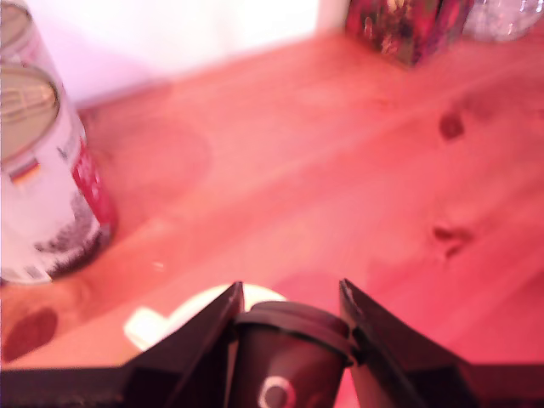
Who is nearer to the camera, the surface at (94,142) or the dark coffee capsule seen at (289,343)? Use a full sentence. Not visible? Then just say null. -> Measured from the camera, the closer of the surface at (94,142) and the dark coffee capsule seen at (289,343) is the dark coffee capsule seen at (289,343).
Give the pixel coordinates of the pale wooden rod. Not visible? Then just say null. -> null
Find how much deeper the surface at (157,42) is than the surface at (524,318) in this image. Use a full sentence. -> The range offset of the surface at (157,42) beyond the surface at (524,318) is 0.119 m.
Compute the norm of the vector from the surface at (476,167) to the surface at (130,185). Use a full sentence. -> The straight-line distance between the surface at (476,167) and the surface at (130,185) is 0.317 m.
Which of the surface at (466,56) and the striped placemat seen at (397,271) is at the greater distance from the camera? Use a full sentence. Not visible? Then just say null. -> null
